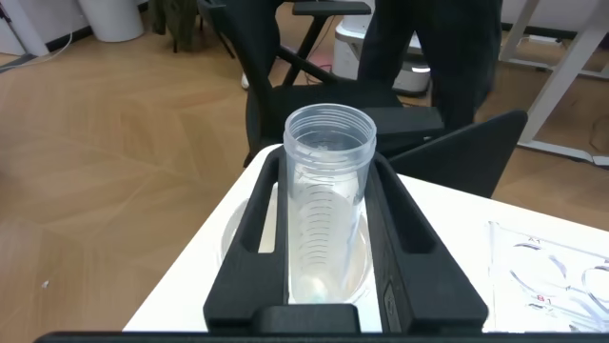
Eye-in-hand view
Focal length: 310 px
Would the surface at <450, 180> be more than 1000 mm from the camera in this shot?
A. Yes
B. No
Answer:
B. No
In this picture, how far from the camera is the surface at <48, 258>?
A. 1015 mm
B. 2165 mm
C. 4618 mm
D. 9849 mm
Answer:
A. 1015 mm
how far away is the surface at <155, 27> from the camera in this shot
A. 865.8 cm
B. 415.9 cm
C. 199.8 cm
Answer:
C. 199.8 cm
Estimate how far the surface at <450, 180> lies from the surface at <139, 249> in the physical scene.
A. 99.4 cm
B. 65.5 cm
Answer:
A. 99.4 cm
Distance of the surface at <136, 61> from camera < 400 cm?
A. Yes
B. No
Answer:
A. Yes
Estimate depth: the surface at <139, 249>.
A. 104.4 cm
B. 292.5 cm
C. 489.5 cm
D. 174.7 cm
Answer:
A. 104.4 cm
